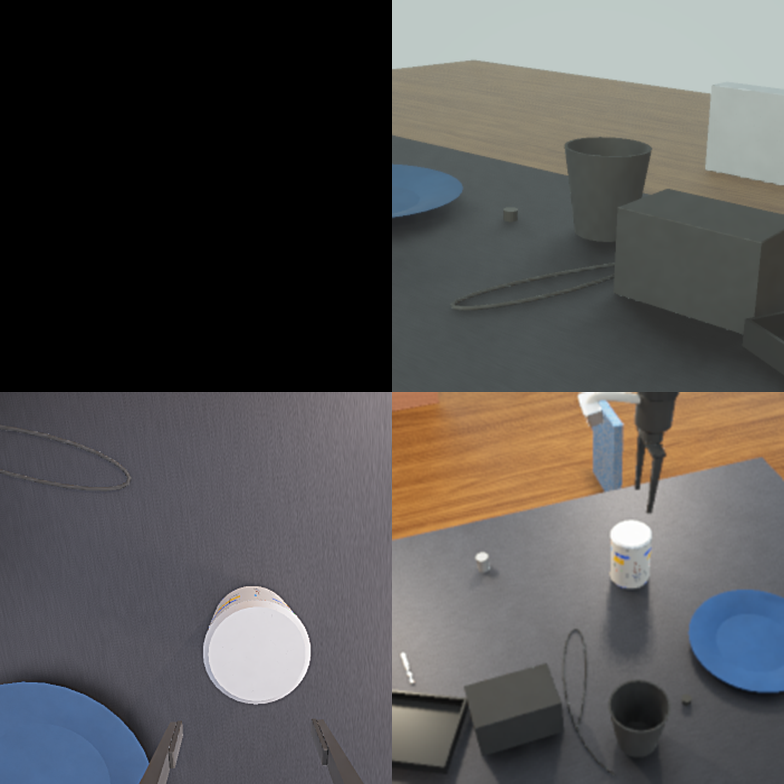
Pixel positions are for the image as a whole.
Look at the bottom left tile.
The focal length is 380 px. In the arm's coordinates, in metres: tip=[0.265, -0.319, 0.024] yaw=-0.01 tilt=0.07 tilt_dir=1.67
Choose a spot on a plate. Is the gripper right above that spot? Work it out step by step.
Plate: at (32, 779)
Going straight down, the gripper lands at: (244, 677)
Gap right in the picture ≈ -0.220 m
Gap up in the picture ≈ -0.143 m
Picture right, in the arm's axes = (cos(yaw), sin(yaw)) = (cos(-0.01), sin(-0.01)) = (1.000, -0.010)
Picture up, in the arm's axes = (-sin(yaw), cos(yaw)) = (0.010, 1.000)
Move = gap right × picture right + gap up × picture up = -0.220 × (1.000, -0.010) + (-0.143) × (0.010, 1.000) = (-0.221, -0.141) m
Target = tip + move = (0.265, -0.319) + (-0.221, -0.141) = (0.044, -0.460) m
Distance to move = √((-0.221)² + (-0.141)²) = 0.262 m
Lined up (within 0.02 m)? 0.262 ≥ 0.02, so no
